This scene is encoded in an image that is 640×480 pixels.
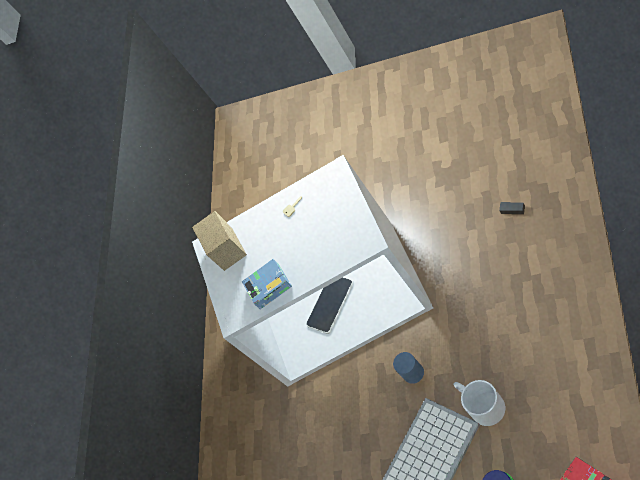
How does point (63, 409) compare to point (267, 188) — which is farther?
point (63, 409)

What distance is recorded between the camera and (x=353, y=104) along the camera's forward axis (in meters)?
2.399

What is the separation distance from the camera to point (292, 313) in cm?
215.9

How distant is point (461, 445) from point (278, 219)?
601mm

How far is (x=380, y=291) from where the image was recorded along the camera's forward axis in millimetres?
2092

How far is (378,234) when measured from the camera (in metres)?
1.808

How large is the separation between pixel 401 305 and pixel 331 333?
6.92 inches

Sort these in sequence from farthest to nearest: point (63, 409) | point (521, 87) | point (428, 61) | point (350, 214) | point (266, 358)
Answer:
point (63, 409)
point (428, 61)
point (521, 87)
point (266, 358)
point (350, 214)

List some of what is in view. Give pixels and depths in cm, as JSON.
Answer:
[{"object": "cylinder", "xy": [408, 367], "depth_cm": 192.3}, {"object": "mug", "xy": [482, 402], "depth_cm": 189.1}]

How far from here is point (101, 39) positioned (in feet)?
13.933

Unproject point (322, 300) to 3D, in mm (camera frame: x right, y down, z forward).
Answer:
(6, 142, 2133)

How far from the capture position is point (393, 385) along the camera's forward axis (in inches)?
78.40

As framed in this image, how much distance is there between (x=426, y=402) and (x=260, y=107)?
1.010 m

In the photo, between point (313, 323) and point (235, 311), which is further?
point (313, 323)

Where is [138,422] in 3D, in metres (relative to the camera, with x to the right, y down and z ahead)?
(-0.379, 0.382, 1.899)

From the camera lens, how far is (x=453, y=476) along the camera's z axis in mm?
1845

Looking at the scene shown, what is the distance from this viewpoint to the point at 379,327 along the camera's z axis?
6.729 feet

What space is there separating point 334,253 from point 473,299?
0.373 metres
